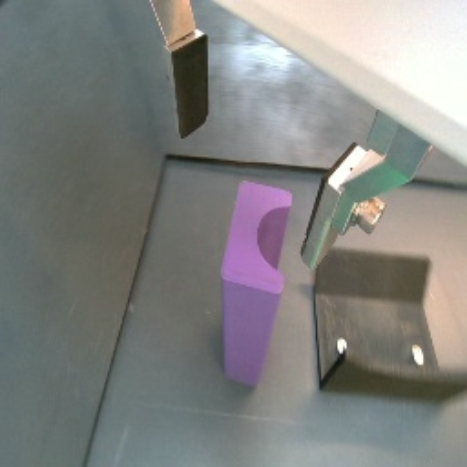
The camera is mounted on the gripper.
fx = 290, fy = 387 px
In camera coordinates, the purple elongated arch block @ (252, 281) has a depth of 16.1cm.
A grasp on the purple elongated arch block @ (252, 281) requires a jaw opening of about 3.3cm.
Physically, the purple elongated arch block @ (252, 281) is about 15.4cm in length.
